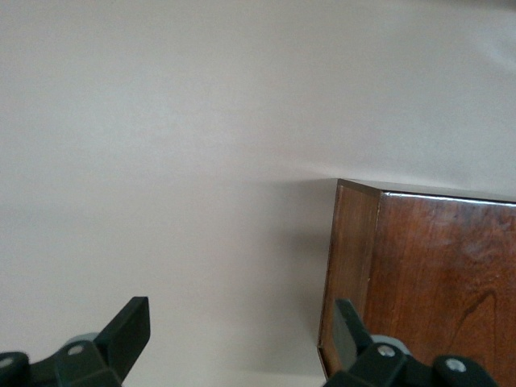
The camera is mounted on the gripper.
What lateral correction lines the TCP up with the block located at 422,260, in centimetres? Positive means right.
21.3
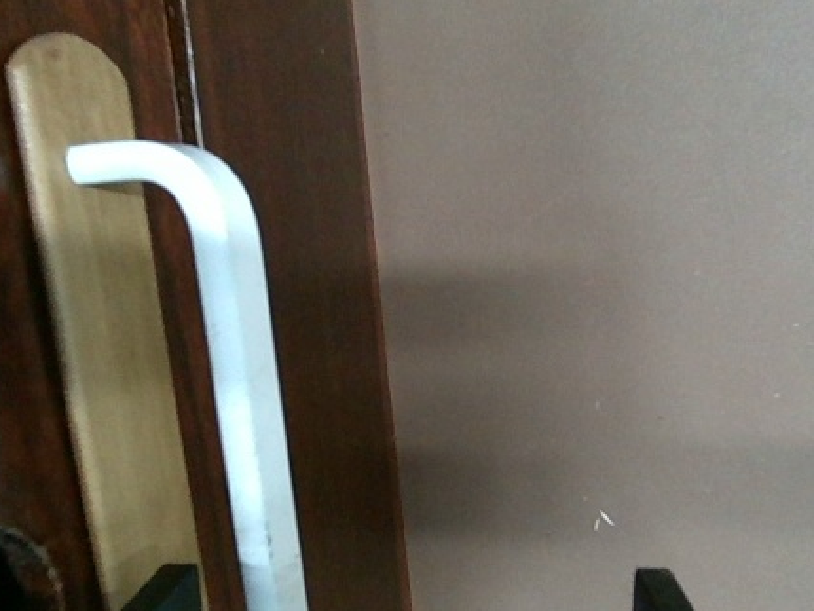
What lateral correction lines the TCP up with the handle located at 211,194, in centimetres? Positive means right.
-3.5
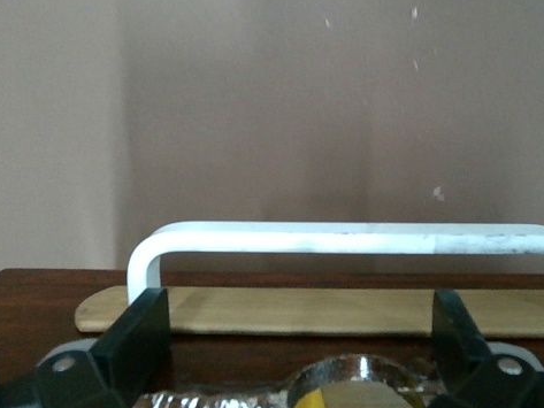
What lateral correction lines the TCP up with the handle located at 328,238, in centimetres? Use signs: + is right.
1.0
